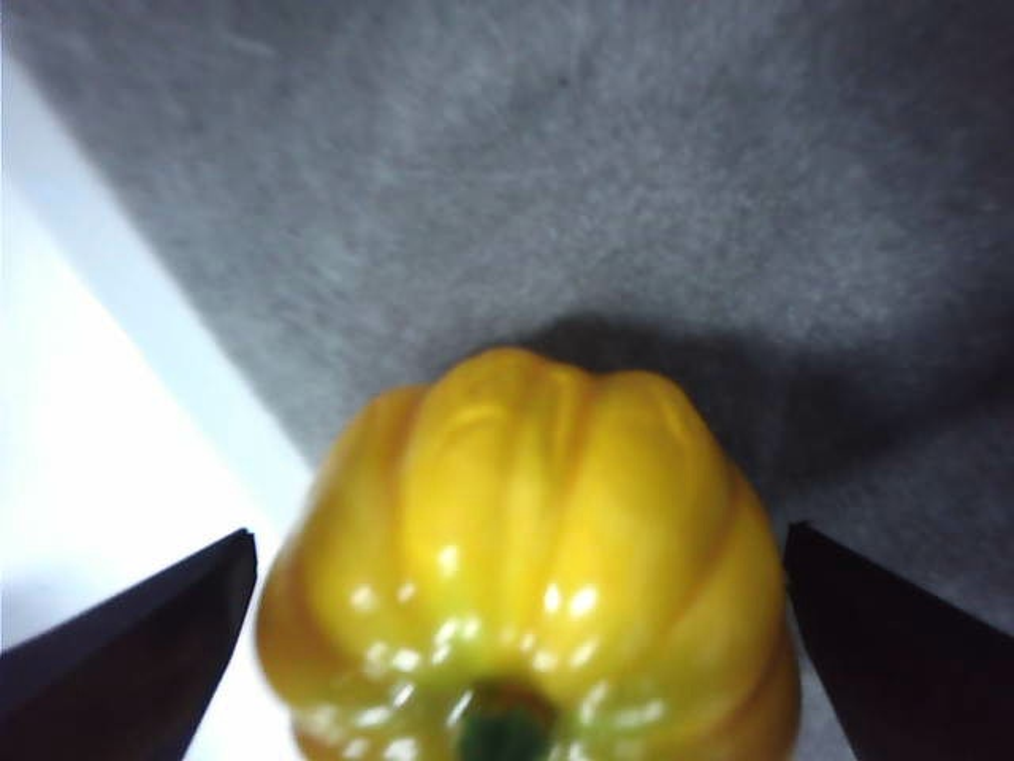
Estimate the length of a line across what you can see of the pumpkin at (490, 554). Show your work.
True size ≈ 6.6 cm
Edges: (281, 554), (778, 554)
Size in pixels = 778 − 281 = 497 px
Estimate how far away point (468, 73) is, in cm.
11.9
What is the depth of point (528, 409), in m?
0.096
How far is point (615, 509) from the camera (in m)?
0.086
